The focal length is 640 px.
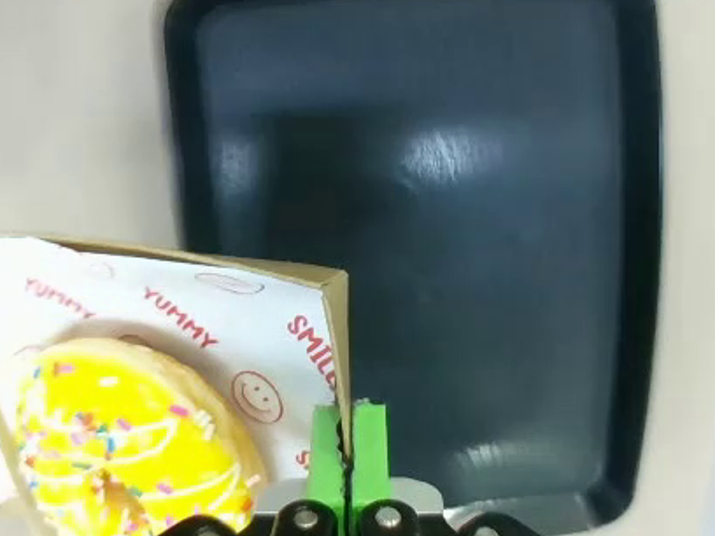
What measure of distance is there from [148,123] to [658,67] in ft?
0.991

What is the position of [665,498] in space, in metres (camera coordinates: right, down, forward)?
(0.243, 0.181, 0.439)

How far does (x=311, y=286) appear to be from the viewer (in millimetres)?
144

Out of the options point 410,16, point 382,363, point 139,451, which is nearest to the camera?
point 139,451

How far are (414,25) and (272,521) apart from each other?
308 mm

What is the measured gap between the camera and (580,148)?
364mm

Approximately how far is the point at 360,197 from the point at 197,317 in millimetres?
231

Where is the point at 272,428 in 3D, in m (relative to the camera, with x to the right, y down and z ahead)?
(-0.022, 0.042, 0.162)

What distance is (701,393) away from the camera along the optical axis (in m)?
0.414

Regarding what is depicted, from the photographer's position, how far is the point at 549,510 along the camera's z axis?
427 millimetres

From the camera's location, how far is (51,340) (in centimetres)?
16.0

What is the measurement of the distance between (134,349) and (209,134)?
23.4 centimetres

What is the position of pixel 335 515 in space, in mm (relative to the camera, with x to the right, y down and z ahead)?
(-4, 45, 109)

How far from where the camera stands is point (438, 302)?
0.390 meters

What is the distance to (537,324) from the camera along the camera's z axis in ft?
1.295

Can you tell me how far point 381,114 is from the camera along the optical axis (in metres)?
0.360

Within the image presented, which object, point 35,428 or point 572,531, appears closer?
point 35,428

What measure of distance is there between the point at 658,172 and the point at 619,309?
0.095 meters

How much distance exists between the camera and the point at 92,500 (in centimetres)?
16.2

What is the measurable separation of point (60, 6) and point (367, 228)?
0.237 m

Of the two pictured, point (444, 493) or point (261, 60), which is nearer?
point (261, 60)

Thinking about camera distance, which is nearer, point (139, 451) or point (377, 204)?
point (139, 451)

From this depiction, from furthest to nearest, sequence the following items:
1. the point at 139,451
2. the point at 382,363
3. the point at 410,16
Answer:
the point at 382,363 > the point at 410,16 > the point at 139,451
